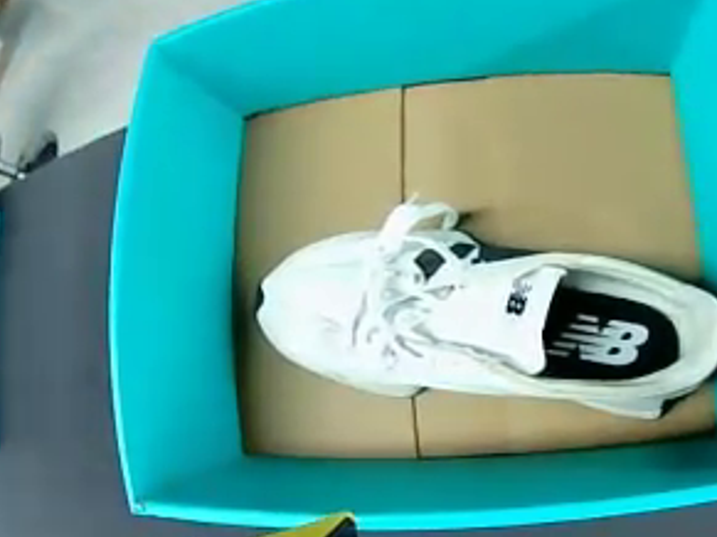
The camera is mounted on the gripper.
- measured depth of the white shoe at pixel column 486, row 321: 24.0 cm
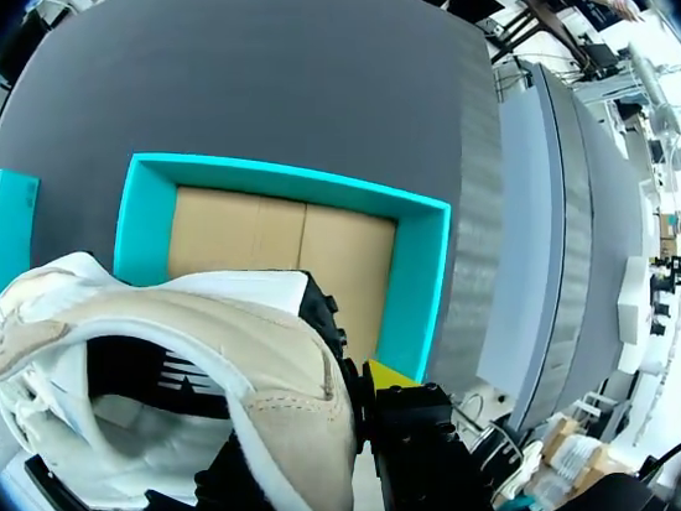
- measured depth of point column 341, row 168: 39.7 cm
